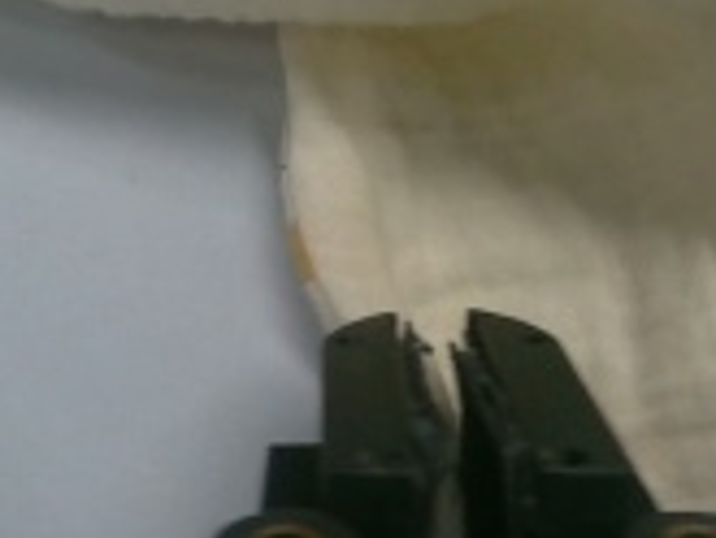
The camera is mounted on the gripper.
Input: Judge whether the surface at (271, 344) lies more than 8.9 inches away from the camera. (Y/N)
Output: N
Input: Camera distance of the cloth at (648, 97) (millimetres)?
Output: Estimated at 108 millimetres.
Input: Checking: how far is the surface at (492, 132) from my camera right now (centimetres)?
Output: Its depth is about 12.0 centimetres.
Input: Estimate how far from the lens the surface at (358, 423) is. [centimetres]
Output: Depth: 8.0 centimetres.
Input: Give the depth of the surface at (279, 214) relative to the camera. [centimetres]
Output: 13.4 centimetres from the camera.
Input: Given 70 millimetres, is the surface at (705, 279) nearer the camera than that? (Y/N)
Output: N
